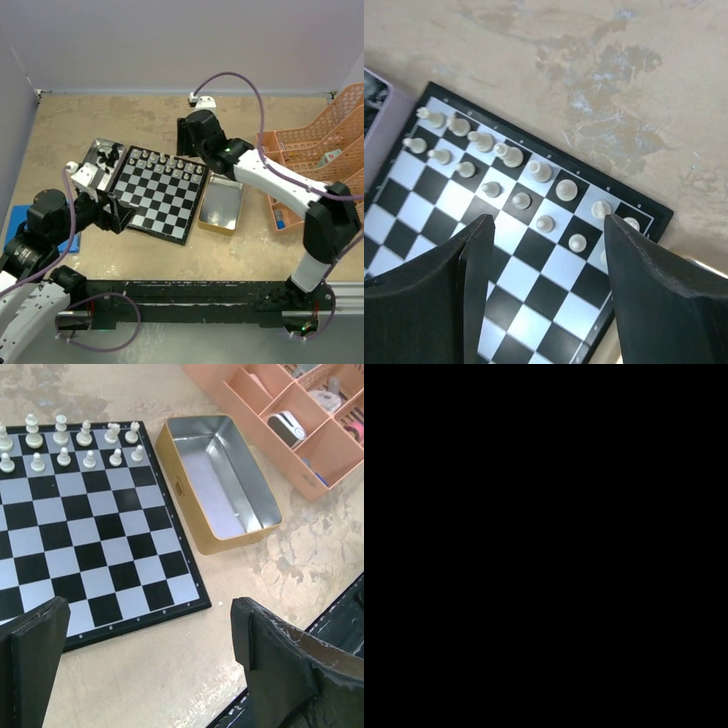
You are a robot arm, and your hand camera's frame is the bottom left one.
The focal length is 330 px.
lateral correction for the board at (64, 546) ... left
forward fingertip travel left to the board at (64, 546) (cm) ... 17
